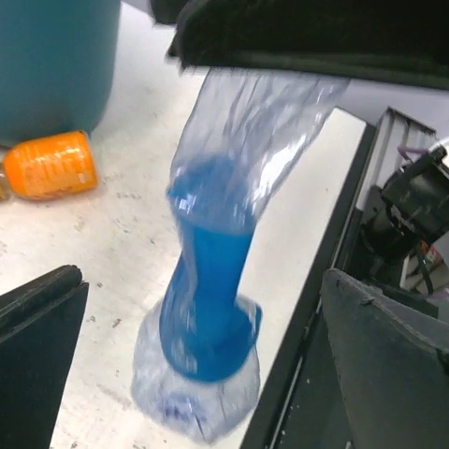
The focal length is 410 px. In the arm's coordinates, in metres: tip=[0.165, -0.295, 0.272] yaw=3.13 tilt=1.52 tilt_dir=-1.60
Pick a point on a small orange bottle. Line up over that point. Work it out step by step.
Small orange bottle: pixel (44, 170)
Spot straight below the gripper: (136, 419)
Error right in the image: about -0.126 m
Error up in the image: about 0.220 m
Image right, in the arm's axes = (cos(yaw), sin(yaw)) = (cos(3.13), sin(3.13)) = (-1.000, 0.012)
Image up, in the arm's axes = (-sin(yaw), cos(yaw)) = (-0.012, -1.000)
Move = error right * image right + error up * image up = -0.126 * (-1.000, 0.012) + 0.220 * (-0.012, -1.000) = (0.123, -0.222) m
New position = tip + move = (0.165, -0.295) + (0.123, -0.222) = (0.288, -0.517) m
Distance to move = sqrt(0.123^2 + (-0.222)^2) = 0.254 m
Lined up before moving (within 0.02 m)? 0.254 >= 0.02, so no
